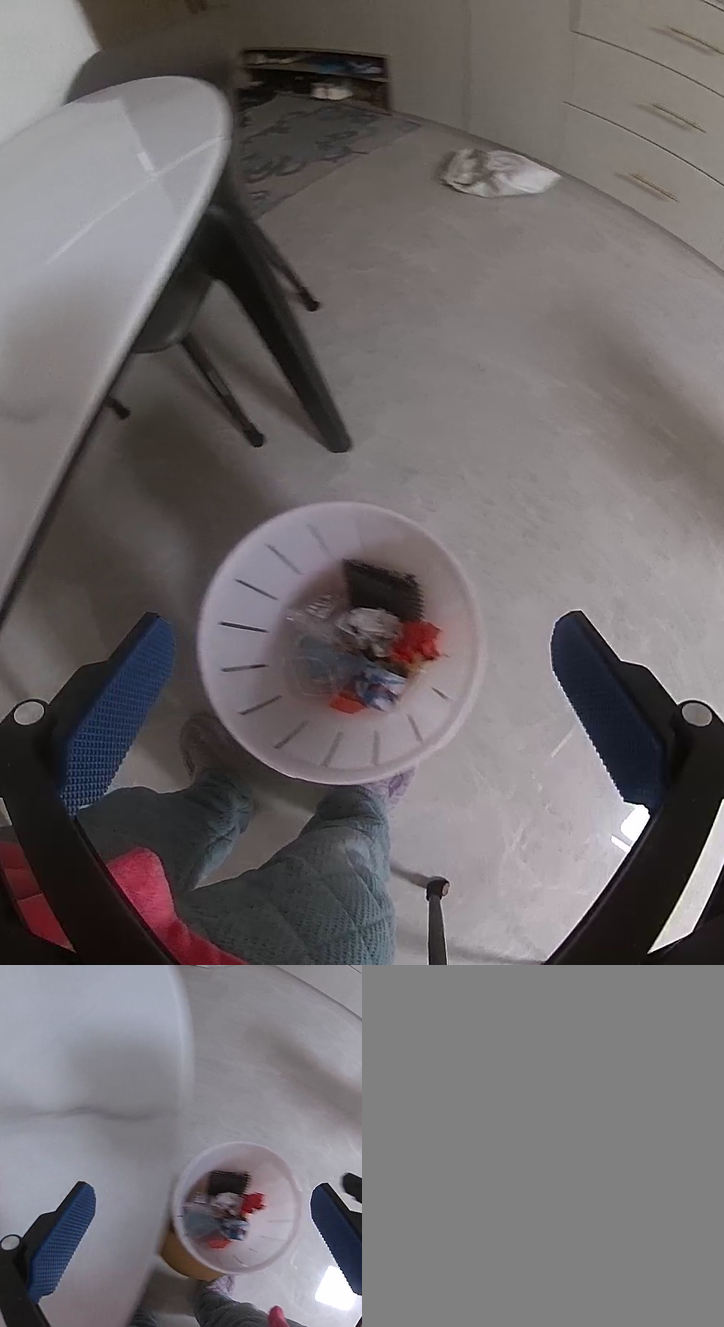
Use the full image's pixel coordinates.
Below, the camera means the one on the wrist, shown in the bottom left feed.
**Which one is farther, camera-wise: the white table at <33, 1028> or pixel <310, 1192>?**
Pixel <310, 1192> is further away.

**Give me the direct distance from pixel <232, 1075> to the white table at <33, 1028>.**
It's about 97.0 cm.

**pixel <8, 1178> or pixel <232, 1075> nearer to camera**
Pixel <8, 1178> is the nearer one.

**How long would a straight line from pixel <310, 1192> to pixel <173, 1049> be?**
Just about 96.1 cm.

